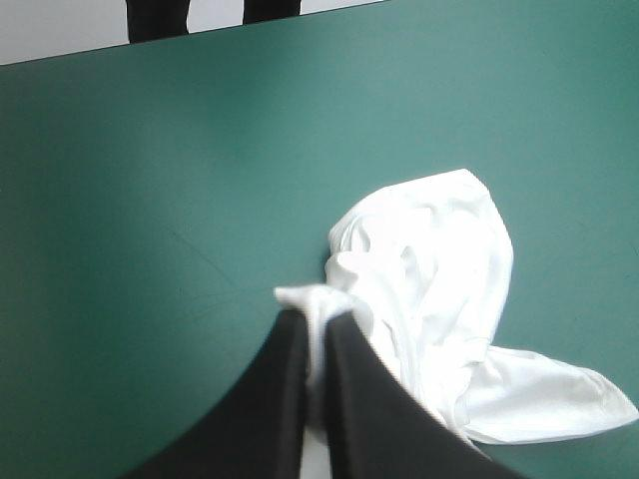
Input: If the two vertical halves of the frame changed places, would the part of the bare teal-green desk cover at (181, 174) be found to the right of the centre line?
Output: Yes
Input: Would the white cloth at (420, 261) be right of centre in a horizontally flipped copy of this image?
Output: No
